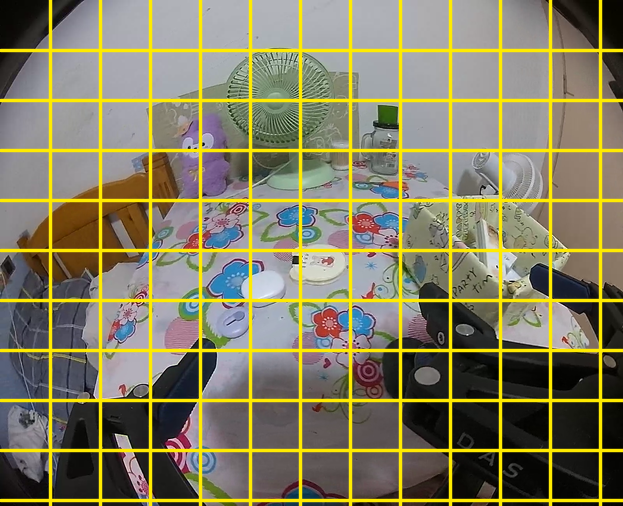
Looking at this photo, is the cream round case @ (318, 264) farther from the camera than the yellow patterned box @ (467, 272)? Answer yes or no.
yes

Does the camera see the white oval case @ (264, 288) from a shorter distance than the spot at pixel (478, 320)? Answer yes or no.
no

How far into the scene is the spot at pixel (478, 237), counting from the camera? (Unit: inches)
10.4 inches

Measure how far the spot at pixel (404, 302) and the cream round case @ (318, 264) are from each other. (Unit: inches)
4.7 inches

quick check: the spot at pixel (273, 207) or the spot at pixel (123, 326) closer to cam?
the spot at pixel (123, 326)

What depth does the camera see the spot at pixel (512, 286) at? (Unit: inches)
5.8 inches

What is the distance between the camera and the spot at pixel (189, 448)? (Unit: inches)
6.2 inches

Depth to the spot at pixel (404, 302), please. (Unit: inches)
10.7 inches

